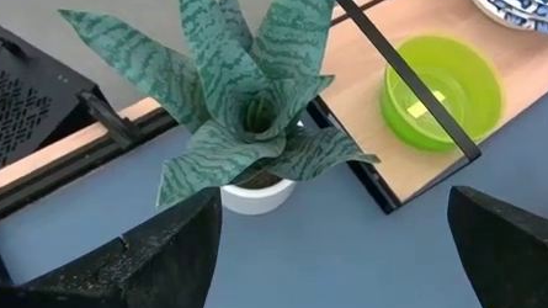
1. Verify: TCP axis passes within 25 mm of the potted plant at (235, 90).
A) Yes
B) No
B
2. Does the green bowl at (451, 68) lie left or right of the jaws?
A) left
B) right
B
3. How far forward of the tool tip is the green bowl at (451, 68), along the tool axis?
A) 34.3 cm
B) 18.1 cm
A
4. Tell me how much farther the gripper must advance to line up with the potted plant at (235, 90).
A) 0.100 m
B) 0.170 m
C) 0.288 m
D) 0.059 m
B
